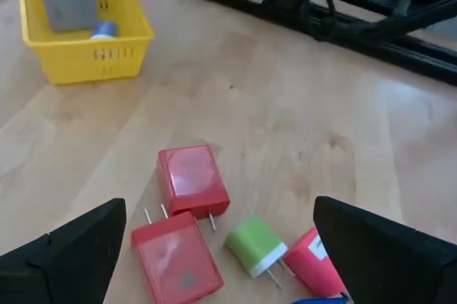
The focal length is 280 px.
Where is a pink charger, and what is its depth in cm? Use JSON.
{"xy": [306, 258], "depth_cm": 19.4}
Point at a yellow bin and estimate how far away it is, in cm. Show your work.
Position in the image: (78, 58)
Opposite edges: (25, 42), (148, 42)
Span in pixels = 148 − 25 = 123 px
Real span ≈ 10.4 cm
Distance from the camera = focal length × real span ÷ span in pixels = 280 × 10.4 ÷ 123 = 23.7 cm
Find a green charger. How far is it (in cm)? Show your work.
Position in the image: (256, 245)
Opposite edges: (246, 269), (279, 238)
Span in pixels = √((279 − 246)² + (269 − 238)²) = 45 px
Real span ≈ 3.3 cm
Distance from the camera = focal length × real span ÷ span in pixels = 280 × 3.3 ÷ 45 = 20.5 cm
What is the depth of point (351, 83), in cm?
38.1
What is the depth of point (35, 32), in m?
0.27
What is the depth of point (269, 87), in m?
0.34
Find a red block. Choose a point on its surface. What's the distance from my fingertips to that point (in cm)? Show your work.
Where the fingertips would meet: at (218, 206), depth ≈ 11.0 cm
Red block: at (195, 194), depth ≈ 21.0 cm
Forward = object depth − fingertip depth = 21.0 − 11.0 = 10.0 cm
Right of the fingertips ≈ -0.8 cm
Down from the fingertips ≈ 0.8 cm
Straight-line distance = √(forward² + right² + down²) = √(10.0² + (-0.8)² + 0.8²) = 10.1 cm
